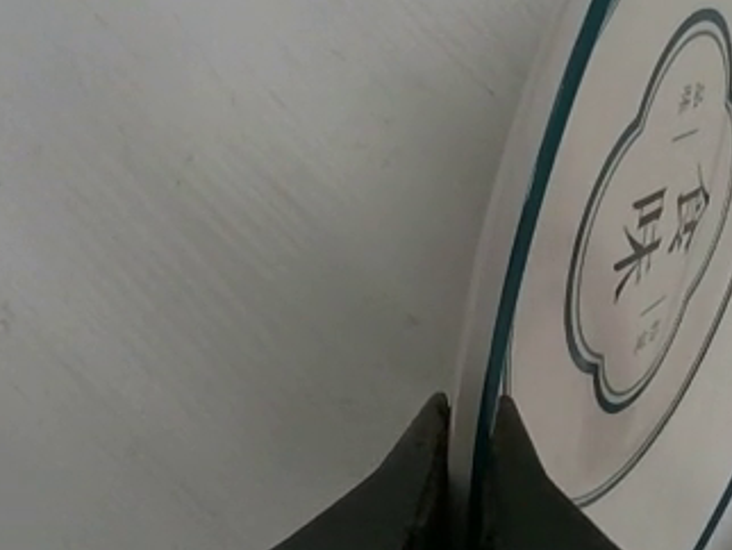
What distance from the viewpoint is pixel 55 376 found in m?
0.290

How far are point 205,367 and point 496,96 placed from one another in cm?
12.0

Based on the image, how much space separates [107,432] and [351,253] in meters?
0.096

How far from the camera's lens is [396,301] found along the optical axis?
27.2 centimetres

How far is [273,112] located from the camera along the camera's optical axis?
0.267m

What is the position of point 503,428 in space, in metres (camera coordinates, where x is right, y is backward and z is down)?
(0.019, -0.124, 0.022)

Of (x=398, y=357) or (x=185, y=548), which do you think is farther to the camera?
(x=185, y=548)

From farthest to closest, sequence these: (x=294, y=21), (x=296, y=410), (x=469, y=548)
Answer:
(x=296, y=410), (x=294, y=21), (x=469, y=548)

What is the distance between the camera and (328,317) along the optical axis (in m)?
0.276

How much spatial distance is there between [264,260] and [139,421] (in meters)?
0.066

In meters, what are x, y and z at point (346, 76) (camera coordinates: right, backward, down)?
(-0.005, -0.262, -0.057)

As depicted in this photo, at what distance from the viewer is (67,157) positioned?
0.277m

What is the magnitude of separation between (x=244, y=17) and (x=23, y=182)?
8.2cm

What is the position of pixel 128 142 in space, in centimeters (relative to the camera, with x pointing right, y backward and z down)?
(-6.8, -27.4, -3.8)

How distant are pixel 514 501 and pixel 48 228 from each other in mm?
218

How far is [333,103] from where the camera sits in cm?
26.4

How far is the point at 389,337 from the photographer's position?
0.900 feet

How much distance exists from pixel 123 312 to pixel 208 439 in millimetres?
47

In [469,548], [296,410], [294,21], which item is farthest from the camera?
[296,410]

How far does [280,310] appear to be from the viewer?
277 mm

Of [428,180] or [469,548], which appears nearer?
[469,548]

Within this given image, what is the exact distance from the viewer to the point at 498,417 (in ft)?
0.422
